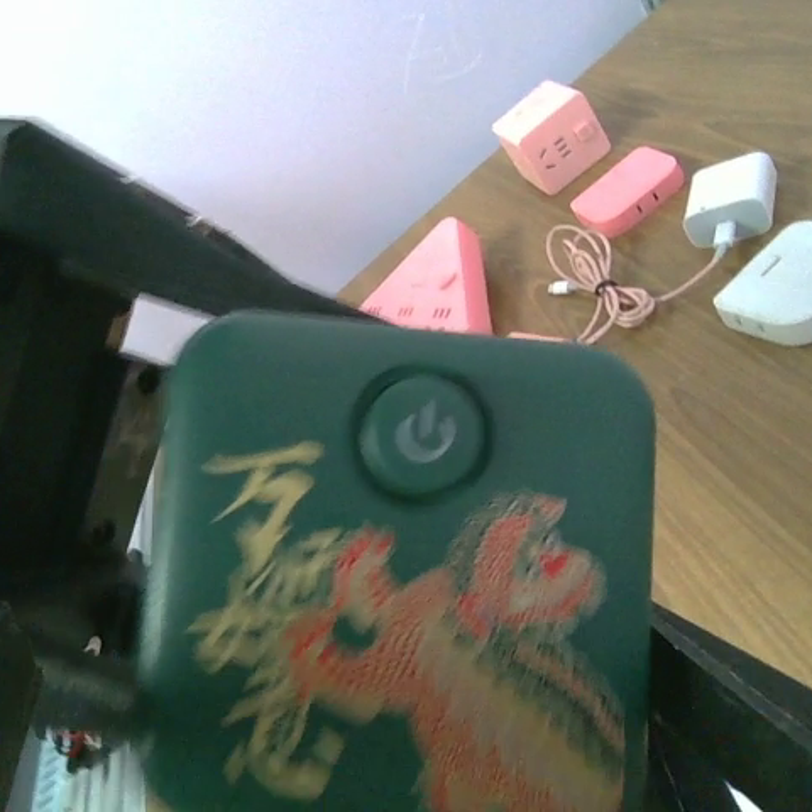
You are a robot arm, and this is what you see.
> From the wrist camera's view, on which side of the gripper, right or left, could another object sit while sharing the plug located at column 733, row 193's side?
right
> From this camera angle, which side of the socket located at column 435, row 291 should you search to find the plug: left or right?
right
